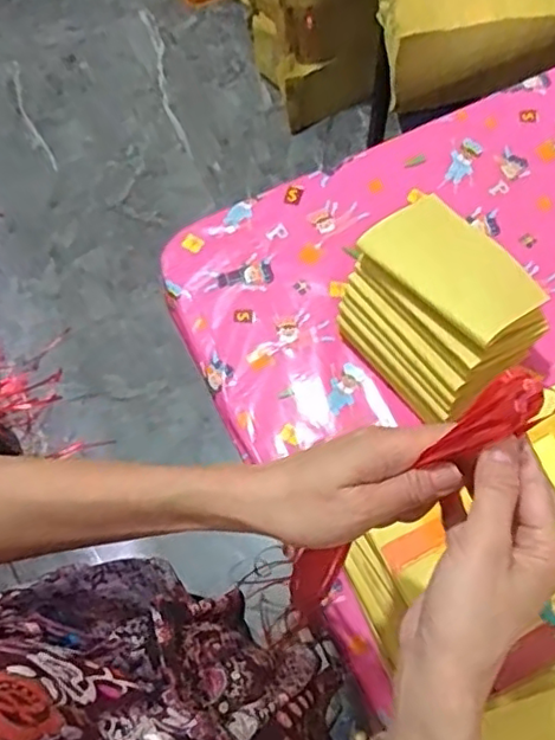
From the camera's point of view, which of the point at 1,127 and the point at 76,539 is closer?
the point at 76,539

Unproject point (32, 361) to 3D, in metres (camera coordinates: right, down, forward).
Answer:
(-0.526, -0.007, 1.585)

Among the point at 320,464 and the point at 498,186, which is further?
the point at 498,186

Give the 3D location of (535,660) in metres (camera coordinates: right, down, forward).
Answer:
(0.238, 0.269, 0.590)

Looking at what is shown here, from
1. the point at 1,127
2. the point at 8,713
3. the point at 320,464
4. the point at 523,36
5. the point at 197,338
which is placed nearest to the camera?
the point at 8,713

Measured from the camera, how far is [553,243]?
762mm

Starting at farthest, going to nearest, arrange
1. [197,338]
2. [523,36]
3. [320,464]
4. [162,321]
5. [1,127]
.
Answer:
[1,127] > [162,321] > [523,36] > [197,338] > [320,464]

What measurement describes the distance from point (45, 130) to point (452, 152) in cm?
126.2

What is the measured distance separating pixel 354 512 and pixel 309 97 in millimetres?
1506

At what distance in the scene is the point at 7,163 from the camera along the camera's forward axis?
1.83 metres

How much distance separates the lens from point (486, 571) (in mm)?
292

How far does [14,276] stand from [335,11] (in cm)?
90.3

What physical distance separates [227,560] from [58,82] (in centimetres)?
129.1

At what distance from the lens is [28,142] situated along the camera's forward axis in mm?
1822

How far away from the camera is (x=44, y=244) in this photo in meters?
1.72

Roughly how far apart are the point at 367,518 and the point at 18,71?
1.81 meters

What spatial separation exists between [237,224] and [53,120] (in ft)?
3.78

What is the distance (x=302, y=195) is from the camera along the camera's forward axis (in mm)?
800

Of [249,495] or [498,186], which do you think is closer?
[249,495]

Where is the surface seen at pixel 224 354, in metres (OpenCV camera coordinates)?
(-0.053, -0.012, 0.742)

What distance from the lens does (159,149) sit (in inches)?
69.86

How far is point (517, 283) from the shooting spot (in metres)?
0.61

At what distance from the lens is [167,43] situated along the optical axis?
1.86 meters
